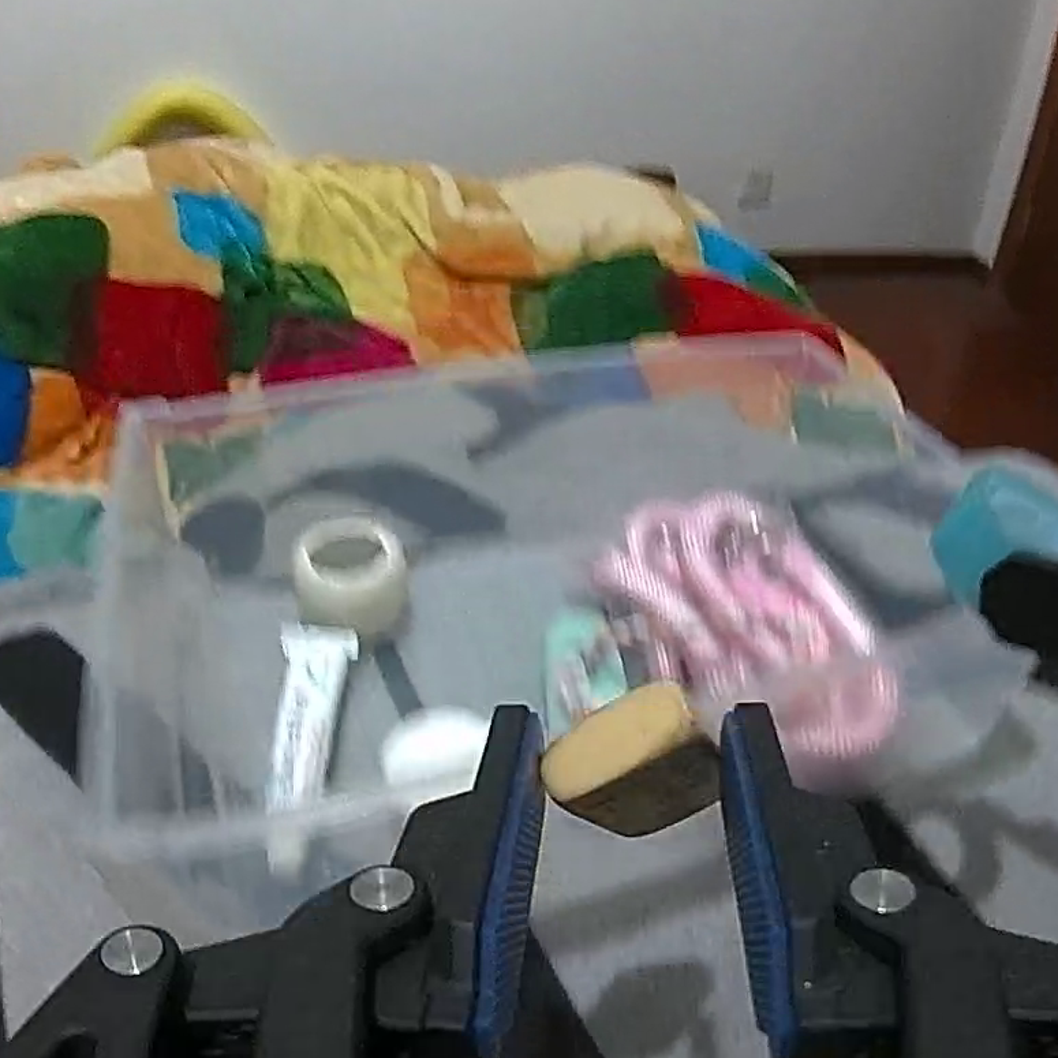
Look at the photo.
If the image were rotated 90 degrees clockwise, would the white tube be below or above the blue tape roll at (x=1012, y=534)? above
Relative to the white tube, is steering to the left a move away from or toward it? toward
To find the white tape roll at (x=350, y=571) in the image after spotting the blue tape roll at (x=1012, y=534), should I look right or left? left
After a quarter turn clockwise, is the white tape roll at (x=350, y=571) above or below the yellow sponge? above
